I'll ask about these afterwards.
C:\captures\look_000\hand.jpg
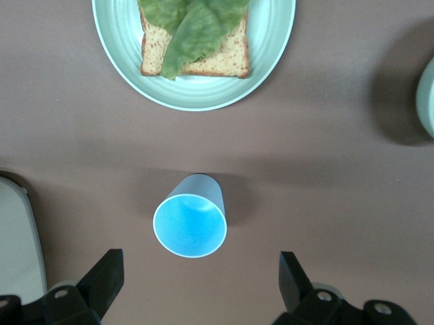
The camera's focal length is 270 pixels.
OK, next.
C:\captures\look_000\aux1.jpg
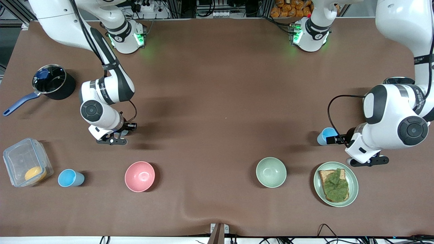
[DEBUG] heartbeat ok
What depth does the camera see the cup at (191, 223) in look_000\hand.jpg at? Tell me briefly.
Approximately 333 mm.

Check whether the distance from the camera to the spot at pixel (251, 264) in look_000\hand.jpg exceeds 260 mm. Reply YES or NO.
YES.

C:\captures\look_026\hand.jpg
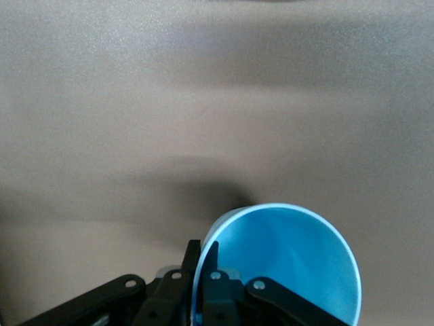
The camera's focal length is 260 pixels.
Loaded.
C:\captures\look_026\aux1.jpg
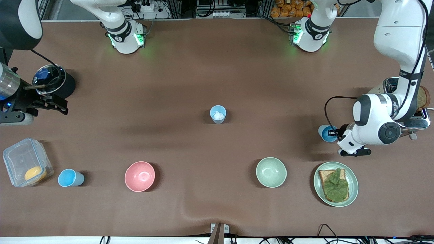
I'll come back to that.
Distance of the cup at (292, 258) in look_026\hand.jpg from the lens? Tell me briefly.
It's roughly 176 mm from the lens.

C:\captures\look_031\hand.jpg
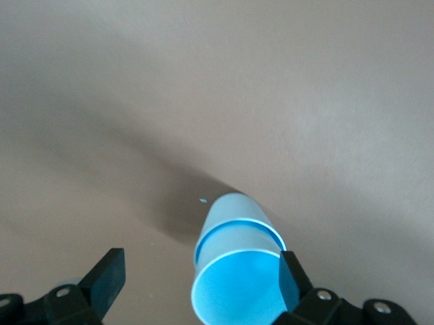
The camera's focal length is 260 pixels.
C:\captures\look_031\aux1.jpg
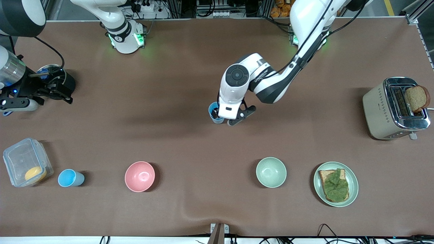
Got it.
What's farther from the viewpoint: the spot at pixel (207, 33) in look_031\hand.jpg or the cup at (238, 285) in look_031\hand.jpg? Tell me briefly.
The spot at pixel (207, 33) in look_031\hand.jpg sits farther back.

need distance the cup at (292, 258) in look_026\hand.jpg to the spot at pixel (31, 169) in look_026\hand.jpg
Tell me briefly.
Just about 191 mm.

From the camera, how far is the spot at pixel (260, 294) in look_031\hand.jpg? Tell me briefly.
Maybe 190 mm.

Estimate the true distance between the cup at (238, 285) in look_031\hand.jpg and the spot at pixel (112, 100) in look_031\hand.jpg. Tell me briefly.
Straight line: 206 mm.

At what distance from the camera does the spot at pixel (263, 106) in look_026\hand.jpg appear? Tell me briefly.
158 mm, roughly.

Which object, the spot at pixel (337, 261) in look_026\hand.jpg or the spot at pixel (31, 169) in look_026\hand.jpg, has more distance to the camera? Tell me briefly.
The spot at pixel (31, 169) in look_026\hand.jpg is the more distant one.

